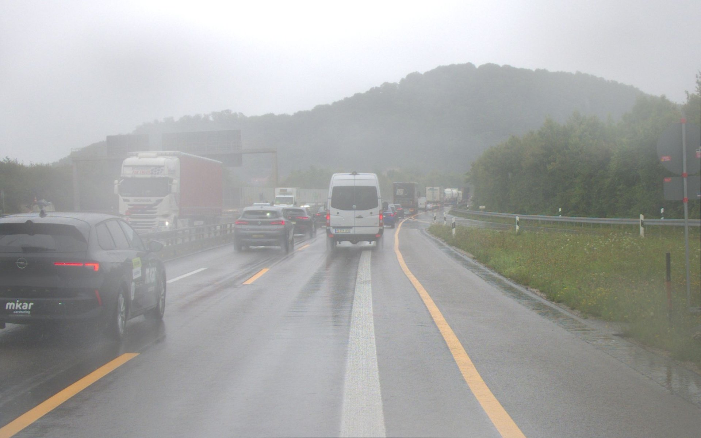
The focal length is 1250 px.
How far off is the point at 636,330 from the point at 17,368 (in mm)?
7260

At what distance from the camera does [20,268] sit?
1276 centimetres

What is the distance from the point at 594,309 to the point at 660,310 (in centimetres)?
168

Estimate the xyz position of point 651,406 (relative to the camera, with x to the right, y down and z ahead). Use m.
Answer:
(2.35, 1.48, 9.70)

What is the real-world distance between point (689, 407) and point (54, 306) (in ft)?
20.8

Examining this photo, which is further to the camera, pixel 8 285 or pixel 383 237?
pixel 383 237

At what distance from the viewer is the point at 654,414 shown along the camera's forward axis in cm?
932

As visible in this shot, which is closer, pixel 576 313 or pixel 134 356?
pixel 134 356

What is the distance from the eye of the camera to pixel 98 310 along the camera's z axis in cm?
1259

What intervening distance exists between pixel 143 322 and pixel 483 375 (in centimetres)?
548

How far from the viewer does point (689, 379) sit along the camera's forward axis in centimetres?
1264

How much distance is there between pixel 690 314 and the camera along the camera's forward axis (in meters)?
14.8

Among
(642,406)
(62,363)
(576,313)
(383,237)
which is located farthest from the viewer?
(383,237)

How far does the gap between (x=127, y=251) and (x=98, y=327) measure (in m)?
0.82

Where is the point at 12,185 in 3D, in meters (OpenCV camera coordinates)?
(-3.41, -0.29, 12.70)

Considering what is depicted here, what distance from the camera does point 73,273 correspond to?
1275 cm

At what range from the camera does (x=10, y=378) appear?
12.6m

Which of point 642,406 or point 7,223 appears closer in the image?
point 642,406

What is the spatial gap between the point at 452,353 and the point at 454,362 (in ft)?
3.48

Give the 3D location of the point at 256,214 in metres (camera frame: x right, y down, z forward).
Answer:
(-2.97, 0.00, 40.53)

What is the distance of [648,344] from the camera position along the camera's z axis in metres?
14.5

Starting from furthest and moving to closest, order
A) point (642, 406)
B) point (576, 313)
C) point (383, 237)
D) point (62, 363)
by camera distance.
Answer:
point (383, 237) → point (576, 313) → point (62, 363) → point (642, 406)

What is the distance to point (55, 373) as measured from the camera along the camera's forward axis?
12710mm
